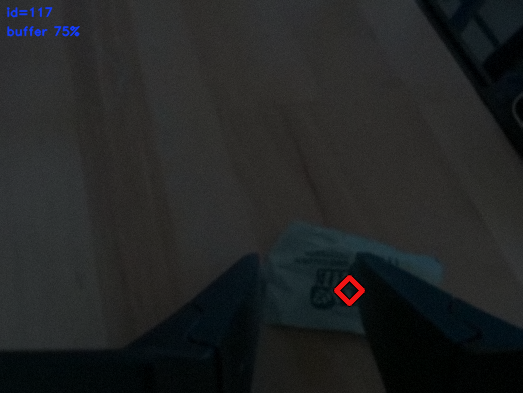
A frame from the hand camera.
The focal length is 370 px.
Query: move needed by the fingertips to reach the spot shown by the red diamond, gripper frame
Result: 1.1 cm right / 0.0 cm down / 1.3 cm back
